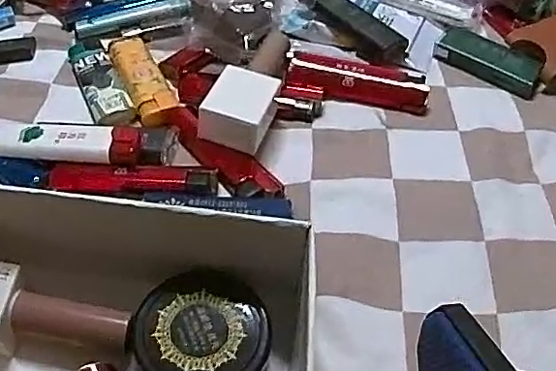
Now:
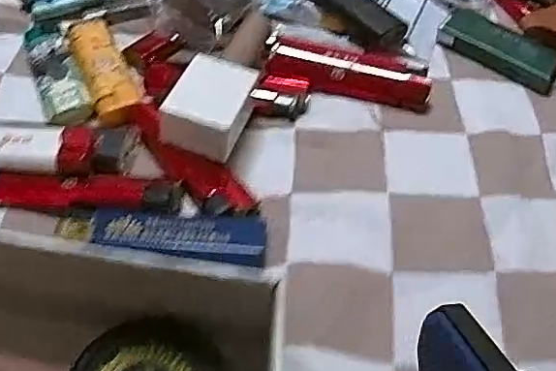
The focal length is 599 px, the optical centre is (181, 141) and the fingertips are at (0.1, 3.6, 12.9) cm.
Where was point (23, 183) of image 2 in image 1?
[79, 172]
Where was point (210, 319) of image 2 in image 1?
[251, 268]
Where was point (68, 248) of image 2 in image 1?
[136, 204]
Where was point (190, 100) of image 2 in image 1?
[223, 101]
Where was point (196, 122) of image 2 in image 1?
[230, 117]
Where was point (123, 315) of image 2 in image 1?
[178, 267]
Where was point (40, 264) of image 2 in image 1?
[108, 222]
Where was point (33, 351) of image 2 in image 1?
[98, 300]
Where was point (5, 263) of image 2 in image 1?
[74, 226]
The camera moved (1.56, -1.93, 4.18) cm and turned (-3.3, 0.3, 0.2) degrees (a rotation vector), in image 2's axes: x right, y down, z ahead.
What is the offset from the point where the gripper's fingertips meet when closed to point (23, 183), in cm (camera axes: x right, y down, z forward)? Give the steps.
Same point in image 1: (79, 172)
Lens distortion: small
Without the rotation = (79, 172) rotated by (3.3, -0.3, -0.2) degrees = (76, 138)
Disparity in x = 76 − 23 = 53 px
Pixels from centre = 76 − 181 = -105 px
Depth = (focal length × move right − pixels from centre × move ahead) ÷ disparity = (599 × 1.56 − (-105) × 4.18) ÷ 53 = (934.44 − (-438.9)) ÷ 53 = 1373.34 ÷ 53 = 25.9 cm
Right of the camera ≈ -7.0 cm
Down from the camera ≈ 1.8 cm
Offset = (right, down, depth) − fingertips = (-7.0, 1.8, 25.9) − (0.1, 3.6, 12.9) = (-7.1, -1.8, 13.0) cm
Is that point where the fingertips would close? no
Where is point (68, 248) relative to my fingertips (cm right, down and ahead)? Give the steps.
Same point in image 1: (136, 204)
Lens distortion: small
Without the rotation = (136, 204) rotated by (3.3, -0.3, -0.2) degrees = (133, 169)
Disparity in y = 169 − 248 = -79 px
Pixels from centre = 169 − 141 = 28 px
Depth = (focal length × move down − pixels from centre × move ahead) ÷ disparity = (599 × (-1.93) − 28 × 4.18) ÷ (-79) = (-1156.07 − 117.04) ÷ (-79) = -1273.11 ÷ (-79) = 16.1 cm
Right of the camera = (x − centre x) × depth ÷ focal length = (68 − 181) × 16.1 ÷ 599 = -3.0 cm
Down from the camera = (y − centre y) × depth ÷ focal length = (248 − 141) × 16.1 ÷ 599 = 2.9 cm
Offset = (right, down, depth) − fingertips = (-3.0, 2.9, 16.1) − (0.1, 3.6, 12.9) = (-3.1, -0.7, 3.2) cm
Is that point where the fingertips would close? no
